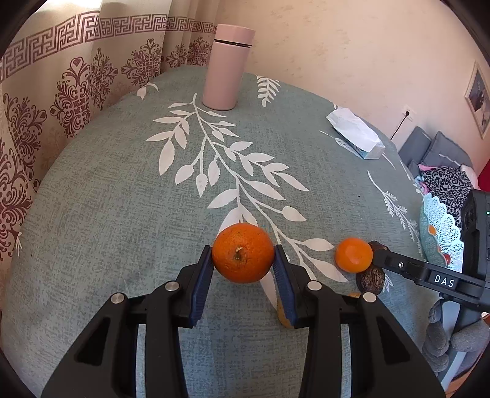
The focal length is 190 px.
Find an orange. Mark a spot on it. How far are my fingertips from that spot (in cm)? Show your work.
Where the fingertips would meet: at (242, 251), depth ≈ 13.1 cm
Orange: at (242, 252), depth ≈ 10.1 cm
Ahead = object depth - fingertip depth = 10.1 - 13.1 = -3.0 cm
Right of the fingertips ≈ 0.0 cm
Down from the fingertips ≈ -0.7 cm
Distance = sqrt(ahead^2 + right^2 + down^2) = sqrt((-3.0)^2 + 0.0^2 + (-0.7)^2) = 3.1 cm
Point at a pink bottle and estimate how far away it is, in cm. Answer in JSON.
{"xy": [232, 44], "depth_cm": 21.6}
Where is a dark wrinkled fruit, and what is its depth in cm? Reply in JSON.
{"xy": [371, 279], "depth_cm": 15.0}
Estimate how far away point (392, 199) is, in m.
0.292
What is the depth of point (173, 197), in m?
0.172
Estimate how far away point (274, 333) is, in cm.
11.9
